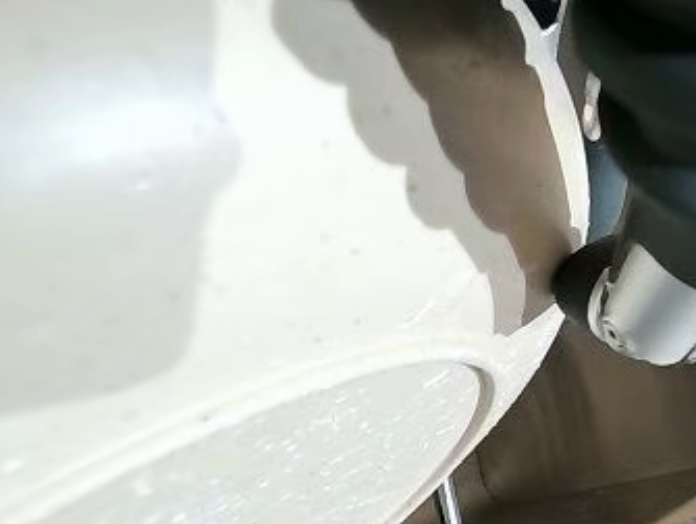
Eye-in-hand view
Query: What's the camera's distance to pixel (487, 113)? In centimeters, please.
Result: 9.2 centimeters
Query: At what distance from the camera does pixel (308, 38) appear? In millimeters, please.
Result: 79 millimeters
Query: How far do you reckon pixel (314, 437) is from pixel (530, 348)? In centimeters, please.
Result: 4.4 centimeters
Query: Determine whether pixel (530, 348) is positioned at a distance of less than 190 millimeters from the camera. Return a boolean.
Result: true
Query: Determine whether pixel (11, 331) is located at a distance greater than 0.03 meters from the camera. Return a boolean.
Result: true
